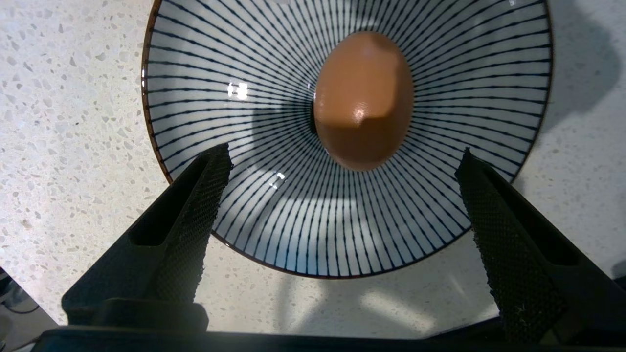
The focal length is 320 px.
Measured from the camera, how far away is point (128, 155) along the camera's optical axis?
175 millimetres

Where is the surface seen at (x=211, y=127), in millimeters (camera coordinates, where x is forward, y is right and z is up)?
(159, -53, 25)

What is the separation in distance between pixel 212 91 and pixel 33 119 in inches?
3.90

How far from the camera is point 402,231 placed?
0.600 feet

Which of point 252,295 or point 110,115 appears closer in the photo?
point 110,115

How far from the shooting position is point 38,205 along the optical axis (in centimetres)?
18.0

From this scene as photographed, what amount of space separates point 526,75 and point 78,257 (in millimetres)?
271

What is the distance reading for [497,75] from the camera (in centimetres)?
15.5

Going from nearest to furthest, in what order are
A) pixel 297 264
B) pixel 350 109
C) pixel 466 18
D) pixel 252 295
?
1. pixel 350 109
2. pixel 466 18
3. pixel 297 264
4. pixel 252 295

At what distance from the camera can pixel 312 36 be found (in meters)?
0.16

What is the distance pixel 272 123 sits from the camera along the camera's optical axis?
16.5cm

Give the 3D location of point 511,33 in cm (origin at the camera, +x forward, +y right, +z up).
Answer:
(14.3, 9.0, 6.6)

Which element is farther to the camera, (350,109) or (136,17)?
(136,17)

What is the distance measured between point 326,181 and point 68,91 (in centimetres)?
14.2

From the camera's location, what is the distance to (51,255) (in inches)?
7.55

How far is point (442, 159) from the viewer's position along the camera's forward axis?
17.5cm

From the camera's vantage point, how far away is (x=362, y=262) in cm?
17.9

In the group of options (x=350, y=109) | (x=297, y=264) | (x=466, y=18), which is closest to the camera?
(x=350, y=109)

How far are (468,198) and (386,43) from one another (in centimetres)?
6.7

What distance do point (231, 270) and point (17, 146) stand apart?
0.448ft

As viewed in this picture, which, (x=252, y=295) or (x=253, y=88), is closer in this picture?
(x=253, y=88)

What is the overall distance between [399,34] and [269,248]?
13.0 cm

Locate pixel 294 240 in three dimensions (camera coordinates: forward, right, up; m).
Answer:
(0.180, -0.012, -0.037)
